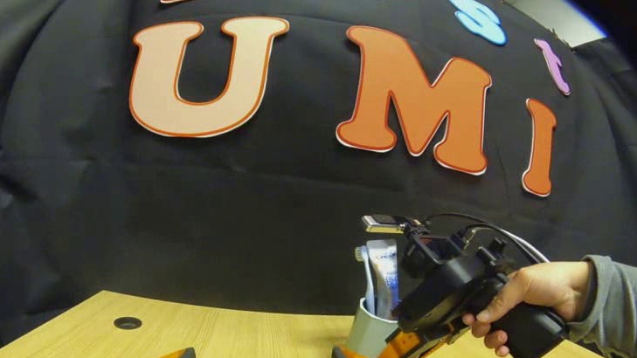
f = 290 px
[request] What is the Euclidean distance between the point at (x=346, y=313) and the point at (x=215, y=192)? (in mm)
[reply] It's about 422 millimetres.
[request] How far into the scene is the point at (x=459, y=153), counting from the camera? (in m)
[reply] Maybe 0.567 metres.
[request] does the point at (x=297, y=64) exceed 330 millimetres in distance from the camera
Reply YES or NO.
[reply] YES
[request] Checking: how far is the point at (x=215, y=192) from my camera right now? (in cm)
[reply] I'd estimate 49.4 centimetres.
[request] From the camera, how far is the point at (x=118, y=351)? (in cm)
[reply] Approximately 26.6 centimetres.
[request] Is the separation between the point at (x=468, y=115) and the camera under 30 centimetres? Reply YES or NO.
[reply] NO
